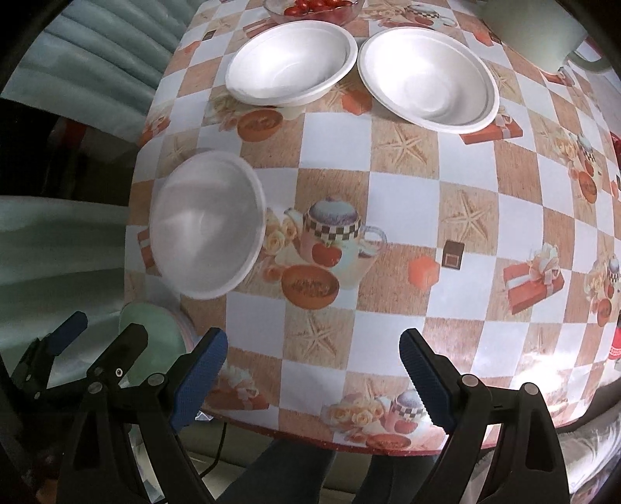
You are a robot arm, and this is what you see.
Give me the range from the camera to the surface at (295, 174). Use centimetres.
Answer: roughly 23.2 centimetres
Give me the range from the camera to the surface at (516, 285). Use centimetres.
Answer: roughly 18.6 centimetres
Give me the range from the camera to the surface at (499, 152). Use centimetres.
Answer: roughly 18.0 centimetres
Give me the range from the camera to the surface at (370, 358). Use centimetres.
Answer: roughly 22.7 centimetres
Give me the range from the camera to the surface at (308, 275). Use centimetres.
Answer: roughly 23.5 centimetres
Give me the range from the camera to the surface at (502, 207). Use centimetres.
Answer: roughly 18.6 centimetres
